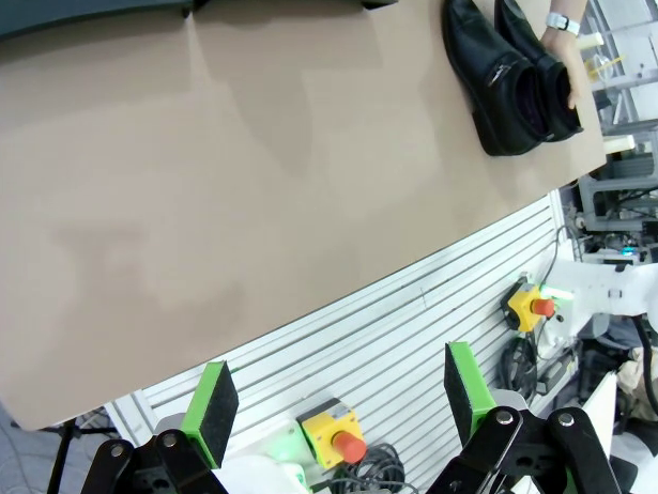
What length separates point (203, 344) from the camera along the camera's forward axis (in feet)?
1.159

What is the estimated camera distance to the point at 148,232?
1.072 feet

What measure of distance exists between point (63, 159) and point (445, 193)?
1.462ft

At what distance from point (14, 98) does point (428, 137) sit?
477 millimetres

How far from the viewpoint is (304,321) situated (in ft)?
1.821

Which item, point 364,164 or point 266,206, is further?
point 364,164

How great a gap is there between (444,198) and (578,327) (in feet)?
1.955

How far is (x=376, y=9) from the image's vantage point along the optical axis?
0.437 metres

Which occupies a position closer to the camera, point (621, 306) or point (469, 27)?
point (469, 27)

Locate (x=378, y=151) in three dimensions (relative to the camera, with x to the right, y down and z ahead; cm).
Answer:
(5.7, -11.2, 44.3)

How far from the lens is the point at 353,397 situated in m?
0.600

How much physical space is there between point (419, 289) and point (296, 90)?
15.95 inches

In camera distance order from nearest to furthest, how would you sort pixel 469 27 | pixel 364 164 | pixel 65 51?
pixel 65 51
pixel 364 164
pixel 469 27

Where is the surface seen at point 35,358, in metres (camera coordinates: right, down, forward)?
(-0.270, 0.101, 0.273)

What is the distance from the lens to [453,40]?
1.584 feet

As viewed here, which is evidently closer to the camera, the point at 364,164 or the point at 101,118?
the point at 101,118

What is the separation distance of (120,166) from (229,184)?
107mm

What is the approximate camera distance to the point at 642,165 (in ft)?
6.715

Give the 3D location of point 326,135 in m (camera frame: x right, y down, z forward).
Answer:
(-0.002, -0.122, 0.410)

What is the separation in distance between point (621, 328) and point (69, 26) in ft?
9.409

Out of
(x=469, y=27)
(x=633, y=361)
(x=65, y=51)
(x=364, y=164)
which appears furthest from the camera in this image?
(x=633, y=361)

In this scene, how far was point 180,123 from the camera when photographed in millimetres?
336

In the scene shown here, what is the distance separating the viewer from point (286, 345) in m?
0.543
